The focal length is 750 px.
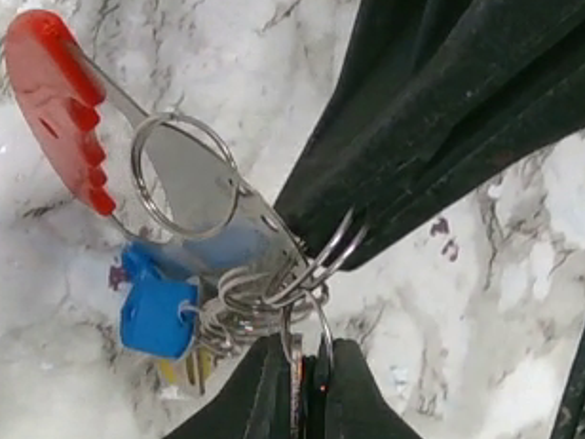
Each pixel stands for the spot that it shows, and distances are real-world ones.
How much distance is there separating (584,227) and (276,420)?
287 mm

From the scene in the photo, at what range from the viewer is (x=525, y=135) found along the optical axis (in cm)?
11.4

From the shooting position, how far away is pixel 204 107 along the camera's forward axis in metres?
0.285

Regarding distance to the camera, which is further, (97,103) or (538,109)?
(97,103)

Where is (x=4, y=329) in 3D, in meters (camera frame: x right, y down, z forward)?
(-0.096, 0.037, 0.254)

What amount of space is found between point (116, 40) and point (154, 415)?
135 mm

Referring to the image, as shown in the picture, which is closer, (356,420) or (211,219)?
(356,420)

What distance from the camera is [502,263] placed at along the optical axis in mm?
331

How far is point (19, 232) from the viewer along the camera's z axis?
0.847ft

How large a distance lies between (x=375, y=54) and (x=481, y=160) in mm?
35

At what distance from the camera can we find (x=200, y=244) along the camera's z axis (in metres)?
0.151

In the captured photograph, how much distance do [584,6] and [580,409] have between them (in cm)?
29.1

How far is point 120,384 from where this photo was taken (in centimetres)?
26.6

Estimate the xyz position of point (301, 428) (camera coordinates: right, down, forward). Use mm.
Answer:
(2, 37, 132)

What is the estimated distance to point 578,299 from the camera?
1.138ft

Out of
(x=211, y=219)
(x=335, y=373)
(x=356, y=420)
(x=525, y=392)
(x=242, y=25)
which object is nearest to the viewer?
(x=356, y=420)

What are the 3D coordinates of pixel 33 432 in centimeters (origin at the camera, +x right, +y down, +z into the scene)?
(-8.8, 7.3, 25.5)

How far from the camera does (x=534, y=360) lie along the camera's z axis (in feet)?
1.098

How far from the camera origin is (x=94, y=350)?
264mm

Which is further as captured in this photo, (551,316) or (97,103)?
(551,316)

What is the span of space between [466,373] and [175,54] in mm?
179

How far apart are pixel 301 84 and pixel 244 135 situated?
33 mm

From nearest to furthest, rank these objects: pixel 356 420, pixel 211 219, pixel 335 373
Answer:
pixel 356 420, pixel 335 373, pixel 211 219
